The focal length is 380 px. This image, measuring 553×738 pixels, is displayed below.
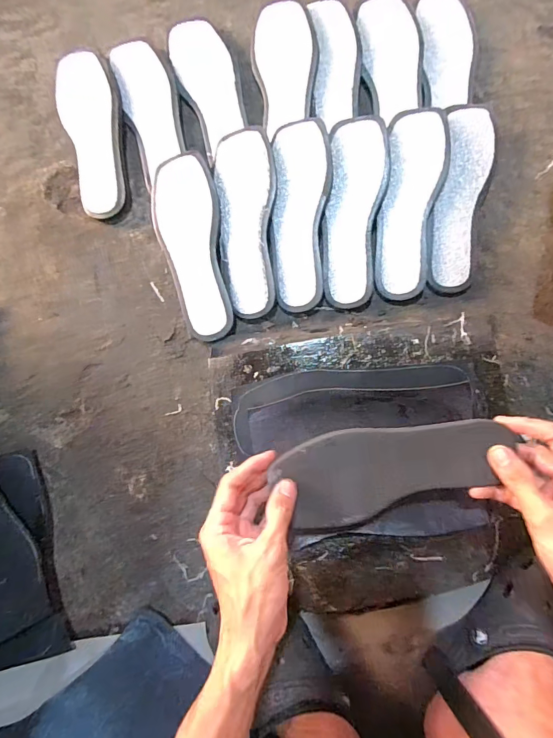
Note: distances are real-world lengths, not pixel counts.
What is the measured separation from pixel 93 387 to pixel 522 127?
64.9 cm

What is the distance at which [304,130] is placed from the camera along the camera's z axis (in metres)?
0.47

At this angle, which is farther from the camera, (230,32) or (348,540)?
(230,32)

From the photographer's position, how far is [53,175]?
20.67 inches

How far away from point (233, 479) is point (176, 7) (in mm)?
639

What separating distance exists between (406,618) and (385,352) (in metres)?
0.30

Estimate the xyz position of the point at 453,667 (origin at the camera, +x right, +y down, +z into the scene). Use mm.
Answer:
(188, 317, 404)

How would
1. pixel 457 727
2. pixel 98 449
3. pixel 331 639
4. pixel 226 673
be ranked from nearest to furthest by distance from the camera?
pixel 226 673 < pixel 457 727 < pixel 331 639 < pixel 98 449

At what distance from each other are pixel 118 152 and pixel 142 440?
0.38 m

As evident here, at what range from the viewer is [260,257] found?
1.568 feet

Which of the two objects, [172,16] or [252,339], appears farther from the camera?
[172,16]

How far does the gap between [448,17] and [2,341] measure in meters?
0.72

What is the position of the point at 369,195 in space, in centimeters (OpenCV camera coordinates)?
(11.5, -21.6, 47.5)

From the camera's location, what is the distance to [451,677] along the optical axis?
40.1 centimetres

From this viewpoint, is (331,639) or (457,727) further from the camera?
(331,639)

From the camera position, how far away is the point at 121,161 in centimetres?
50.4

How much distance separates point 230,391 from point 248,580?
208mm

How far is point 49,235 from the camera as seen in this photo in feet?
1.70

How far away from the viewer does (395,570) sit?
1.391ft

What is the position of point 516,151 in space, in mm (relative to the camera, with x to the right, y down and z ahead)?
(309, -281, 493)

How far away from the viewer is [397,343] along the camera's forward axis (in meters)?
0.44

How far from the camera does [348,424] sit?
41.6 centimetres

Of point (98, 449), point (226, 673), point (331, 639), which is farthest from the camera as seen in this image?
point (98, 449)
